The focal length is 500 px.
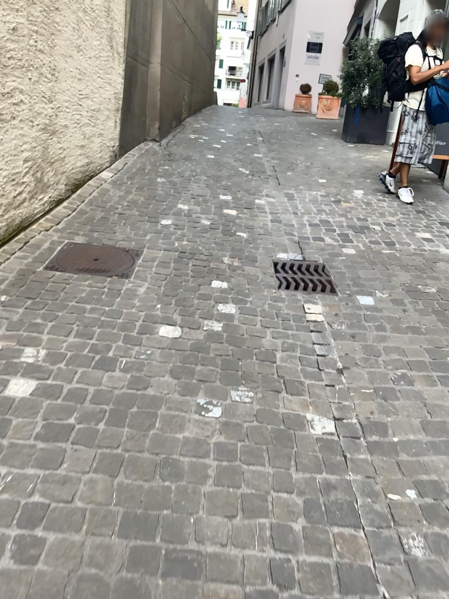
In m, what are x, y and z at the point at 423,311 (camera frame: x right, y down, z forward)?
(1.15, 0.11, 2.89)

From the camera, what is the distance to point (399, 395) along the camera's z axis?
2.16m

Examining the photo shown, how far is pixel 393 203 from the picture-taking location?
4.94 metres

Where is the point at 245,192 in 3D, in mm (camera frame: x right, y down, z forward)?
(215, -991, 4918)

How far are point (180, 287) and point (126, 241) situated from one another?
2.67 feet

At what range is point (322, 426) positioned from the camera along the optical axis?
76.6 inches

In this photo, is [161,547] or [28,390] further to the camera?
[28,390]

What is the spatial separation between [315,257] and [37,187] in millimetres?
1986

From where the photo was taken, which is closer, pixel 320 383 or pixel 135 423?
pixel 135 423

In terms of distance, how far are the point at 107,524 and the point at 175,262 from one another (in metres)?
1.99

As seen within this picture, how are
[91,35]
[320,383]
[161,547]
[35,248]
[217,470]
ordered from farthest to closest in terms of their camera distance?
[91,35] → [35,248] → [320,383] → [217,470] → [161,547]

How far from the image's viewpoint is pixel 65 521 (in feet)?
4.65

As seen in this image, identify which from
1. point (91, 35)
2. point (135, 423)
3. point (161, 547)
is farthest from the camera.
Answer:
point (91, 35)

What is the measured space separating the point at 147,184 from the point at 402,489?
3831 millimetres

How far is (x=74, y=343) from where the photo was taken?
2.23 metres

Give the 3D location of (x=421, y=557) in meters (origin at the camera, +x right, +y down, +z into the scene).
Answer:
(0.58, 0.78, 1.48)

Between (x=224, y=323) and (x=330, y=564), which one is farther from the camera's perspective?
(x=224, y=323)

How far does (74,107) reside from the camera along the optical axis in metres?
3.97

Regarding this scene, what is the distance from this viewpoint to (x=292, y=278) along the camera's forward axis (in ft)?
10.5

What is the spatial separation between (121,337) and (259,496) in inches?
41.2

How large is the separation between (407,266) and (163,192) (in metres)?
2.31

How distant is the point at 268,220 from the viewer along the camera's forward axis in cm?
420

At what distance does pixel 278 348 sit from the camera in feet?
7.93
